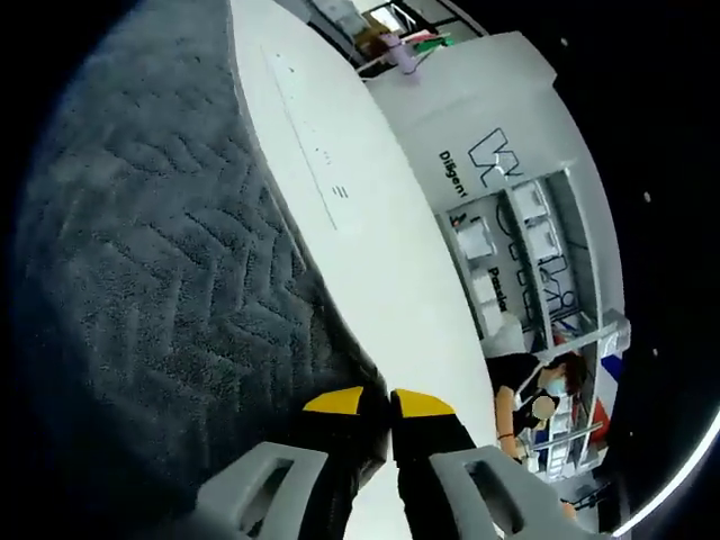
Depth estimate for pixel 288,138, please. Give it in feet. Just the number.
0.5

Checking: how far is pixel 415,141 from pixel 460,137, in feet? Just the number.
1.5

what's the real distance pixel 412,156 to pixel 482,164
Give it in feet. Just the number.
2.4

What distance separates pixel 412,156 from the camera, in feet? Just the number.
7.2

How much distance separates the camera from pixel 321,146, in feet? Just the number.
0.7

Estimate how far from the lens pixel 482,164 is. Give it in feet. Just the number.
6.5

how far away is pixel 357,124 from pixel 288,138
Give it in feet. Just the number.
0.8

